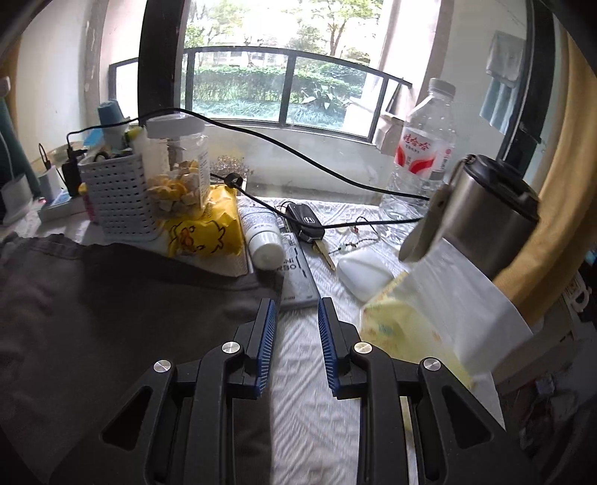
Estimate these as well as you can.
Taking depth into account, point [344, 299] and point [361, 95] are 189.5cm apart.
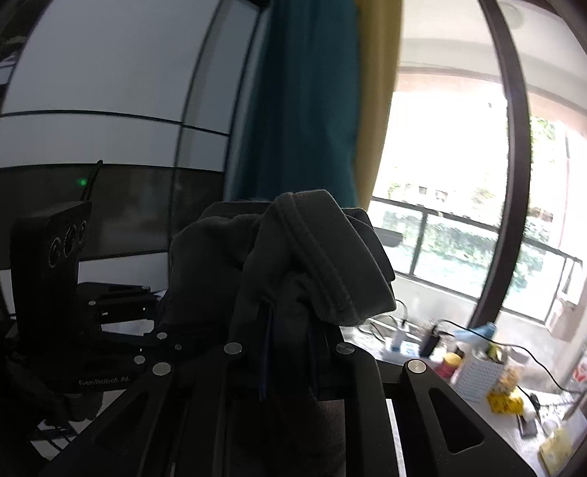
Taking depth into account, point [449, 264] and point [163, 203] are 203.3cm apart.
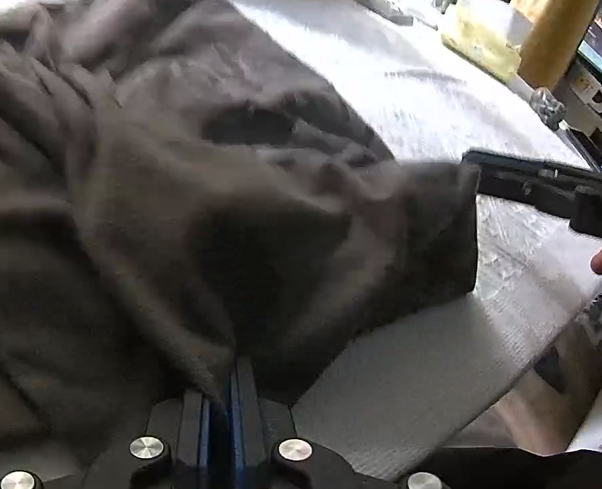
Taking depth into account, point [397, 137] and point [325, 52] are 12.0cm apart.
